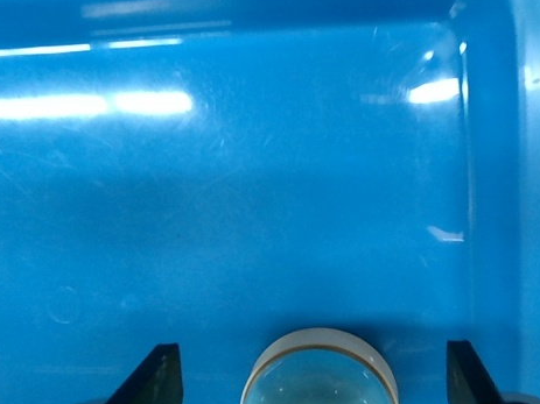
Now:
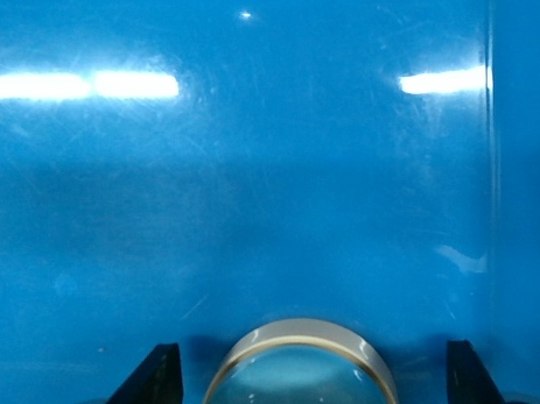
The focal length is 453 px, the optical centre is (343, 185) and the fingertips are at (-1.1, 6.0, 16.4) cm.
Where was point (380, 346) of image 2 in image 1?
[378, 329]
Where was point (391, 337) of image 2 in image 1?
[387, 319]
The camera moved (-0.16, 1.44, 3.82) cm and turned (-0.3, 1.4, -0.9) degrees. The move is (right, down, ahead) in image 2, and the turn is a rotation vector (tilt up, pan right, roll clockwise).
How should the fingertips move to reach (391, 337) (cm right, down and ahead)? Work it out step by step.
In image 1: (387, 319)
Lens distortion: too large to triangulate
Estimated depth ~ 14.7 cm
Right of the camera = (x - centre x) * depth / focal length = (391 - 343) * 14.7 / 453 = 1.6 cm
Down from the camera = (y - centre y) * depth / focal length = (337 - 185) * 14.7 / 453 = 4.9 cm
Offset = (right, down, depth) - fingertips = (1.6, 4.9, 14.7) - (-1.1, 6.0, 16.4) = (2.7, -1.1, -1.7) cm
Between the fingers? maybe
